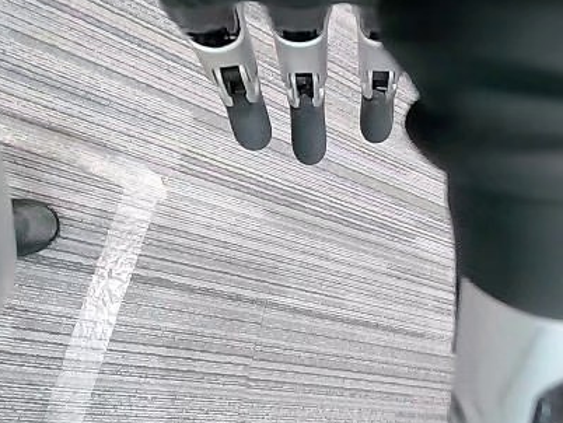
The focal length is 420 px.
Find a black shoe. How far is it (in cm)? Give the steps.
Pixel: (37, 223)
Endpoints: (34, 201), (39, 250)
Apparent span = sqrt((39 - 34)^2 + (250 - 201)^2) = 49 px
True span ≈ 5.3 cm
Depth = focal length * true span / apparent span = 420 * 5.3 / 49 = 45.4 cm
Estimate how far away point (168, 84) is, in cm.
54.3
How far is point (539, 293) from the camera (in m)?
0.066
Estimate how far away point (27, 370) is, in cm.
45.8
